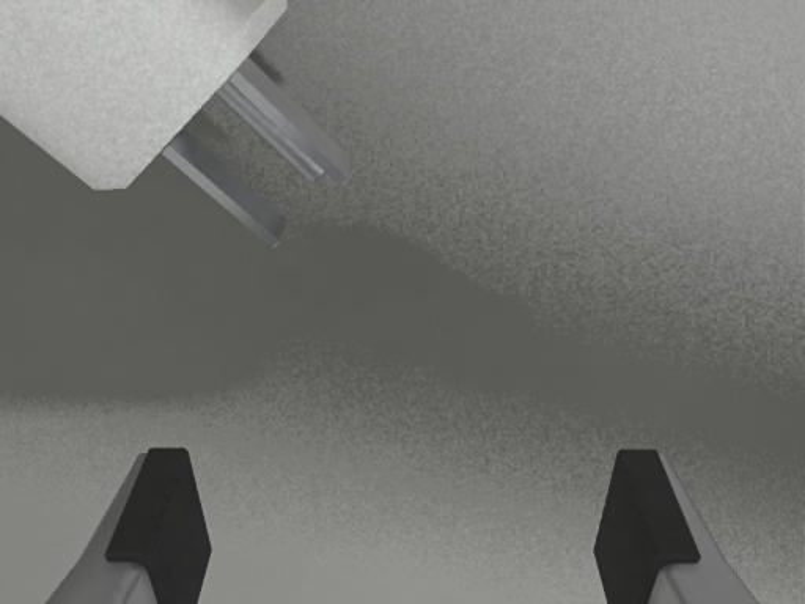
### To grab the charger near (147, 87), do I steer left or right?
left

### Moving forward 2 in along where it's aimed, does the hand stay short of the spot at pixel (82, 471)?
no

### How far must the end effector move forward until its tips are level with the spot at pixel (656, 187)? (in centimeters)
approximately 3 cm

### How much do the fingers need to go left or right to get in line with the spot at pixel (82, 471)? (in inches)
left: 3 in

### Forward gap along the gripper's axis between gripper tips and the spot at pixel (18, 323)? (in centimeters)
approximately 3 cm

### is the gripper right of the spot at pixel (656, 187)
no

